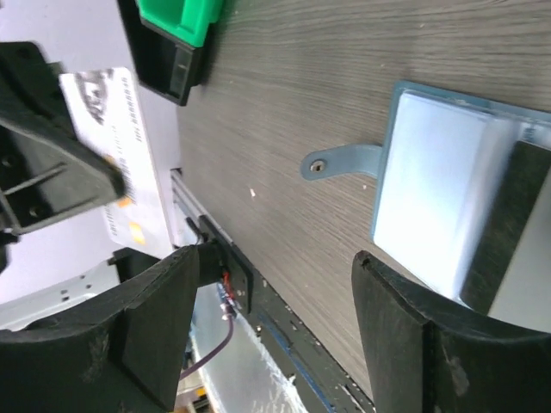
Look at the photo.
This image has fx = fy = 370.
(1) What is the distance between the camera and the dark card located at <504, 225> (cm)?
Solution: 15.8 cm
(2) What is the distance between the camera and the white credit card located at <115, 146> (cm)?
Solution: 15.9 cm
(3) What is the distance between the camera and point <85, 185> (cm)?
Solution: 17.3 cm
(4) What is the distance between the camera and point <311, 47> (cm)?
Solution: 27.5 cm
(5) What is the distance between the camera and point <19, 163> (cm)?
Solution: 19.9 cm
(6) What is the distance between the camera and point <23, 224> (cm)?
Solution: 19.8 cm
